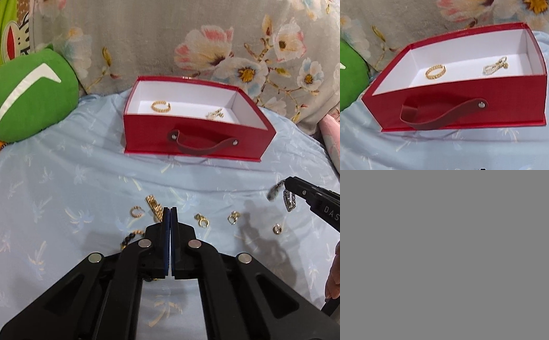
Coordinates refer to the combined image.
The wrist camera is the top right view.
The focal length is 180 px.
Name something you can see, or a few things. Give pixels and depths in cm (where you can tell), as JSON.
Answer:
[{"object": "red box", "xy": [507, 110], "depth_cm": 25.6}, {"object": "gold bracelet", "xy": [435, 71]}]

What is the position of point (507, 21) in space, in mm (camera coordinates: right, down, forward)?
(167, -187, 464)

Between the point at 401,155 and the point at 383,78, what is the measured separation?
0.634ft

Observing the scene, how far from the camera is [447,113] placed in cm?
25.8

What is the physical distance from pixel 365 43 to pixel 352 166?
436 millimetres

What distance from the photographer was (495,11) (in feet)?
1.483

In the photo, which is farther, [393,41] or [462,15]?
[393,41]

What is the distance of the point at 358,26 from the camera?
54.8 centimetres

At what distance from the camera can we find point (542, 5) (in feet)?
1.287

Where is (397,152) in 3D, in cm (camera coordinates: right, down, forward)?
(-8.3, 11.1, 28.8)

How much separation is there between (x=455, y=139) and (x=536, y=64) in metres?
0.207

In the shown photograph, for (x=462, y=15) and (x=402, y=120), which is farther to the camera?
(x=462, y=15)

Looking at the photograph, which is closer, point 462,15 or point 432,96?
point 432,96

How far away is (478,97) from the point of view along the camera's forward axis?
25.5 centimetres

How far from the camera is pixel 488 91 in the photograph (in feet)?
0.798

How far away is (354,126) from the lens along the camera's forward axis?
421 mm

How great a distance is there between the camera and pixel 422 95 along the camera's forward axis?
280 millimetres

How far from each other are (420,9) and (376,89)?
26.9cm
